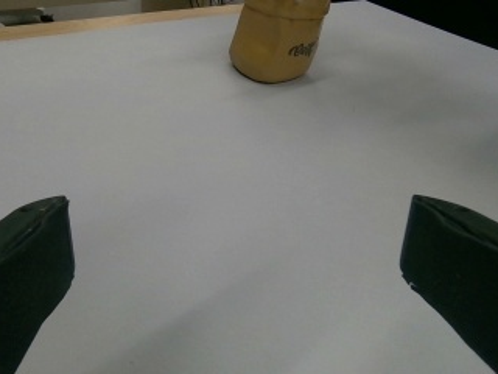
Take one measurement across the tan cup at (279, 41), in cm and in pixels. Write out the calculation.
Actual size ≈ 7.8 cm
Edge pixels: (232, 41), (316, 41)
Apparent size = 316 − 232 = 84 px
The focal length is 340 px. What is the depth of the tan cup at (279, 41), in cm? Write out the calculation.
Distance from the camera = focal length × actual size ÷ apparent size = 340 × 7.8 ÷ 84 = 31.6 cm
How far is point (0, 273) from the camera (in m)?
0.060
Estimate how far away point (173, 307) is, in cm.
15.2
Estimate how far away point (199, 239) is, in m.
0.182
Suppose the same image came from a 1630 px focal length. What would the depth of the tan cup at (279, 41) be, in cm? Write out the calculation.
Distance from the camera = focal length × actual size ÷ apparent size = 1630 × 7.8 ÷ 84 = 151.4 cm
